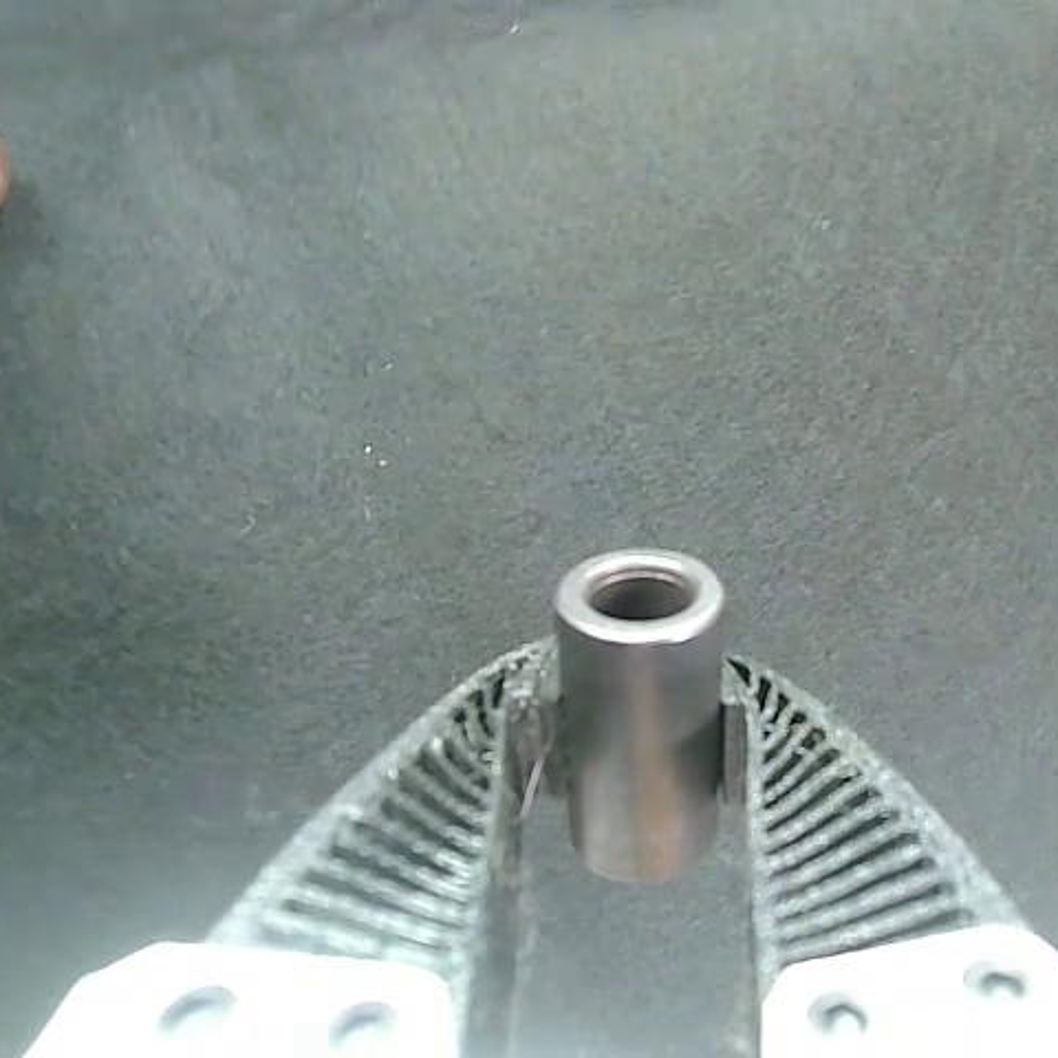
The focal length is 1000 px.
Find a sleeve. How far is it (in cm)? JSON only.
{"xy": [640, 651], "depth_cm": 10.9}
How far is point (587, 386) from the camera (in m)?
0.241
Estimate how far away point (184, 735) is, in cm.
19.5
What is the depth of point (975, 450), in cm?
27.8
